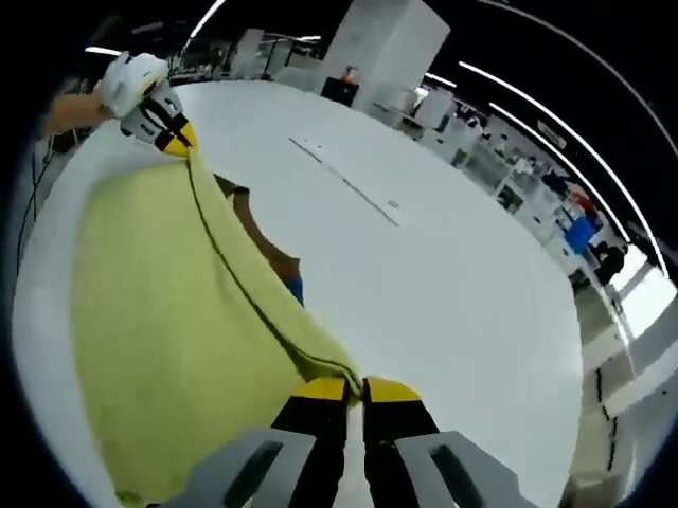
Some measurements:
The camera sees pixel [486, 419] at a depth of fourteen centimetres.
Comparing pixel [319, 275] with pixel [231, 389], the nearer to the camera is pixel [231, 389].
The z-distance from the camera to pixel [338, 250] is twenty-two centimetres.
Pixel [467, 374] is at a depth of seventeen centimetres.
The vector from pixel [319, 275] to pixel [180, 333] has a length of twelve centimetres.
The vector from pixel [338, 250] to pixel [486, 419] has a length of twenty-two centimetres.
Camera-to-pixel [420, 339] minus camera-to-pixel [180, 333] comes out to seven centimetres.
